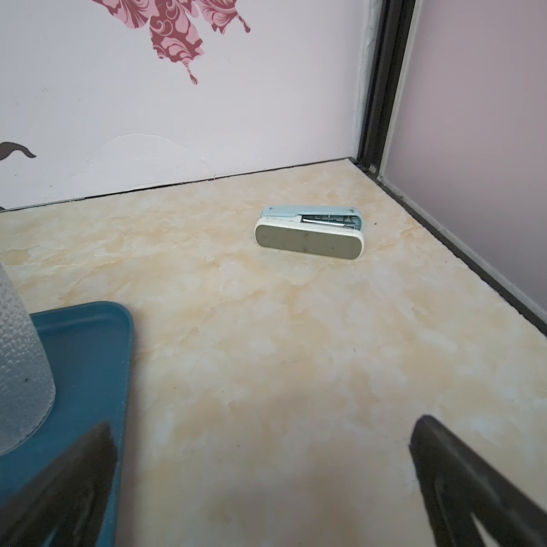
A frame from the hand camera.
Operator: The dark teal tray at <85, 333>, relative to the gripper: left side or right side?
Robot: left
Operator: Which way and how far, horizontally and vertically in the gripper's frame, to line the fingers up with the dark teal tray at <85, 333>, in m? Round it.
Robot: left 0.15 metres, then down 0.07 metres
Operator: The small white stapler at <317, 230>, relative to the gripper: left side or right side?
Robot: right
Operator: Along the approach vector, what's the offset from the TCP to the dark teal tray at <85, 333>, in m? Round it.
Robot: 0.13 metres
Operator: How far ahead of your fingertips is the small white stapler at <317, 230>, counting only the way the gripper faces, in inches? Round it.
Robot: 9 inches
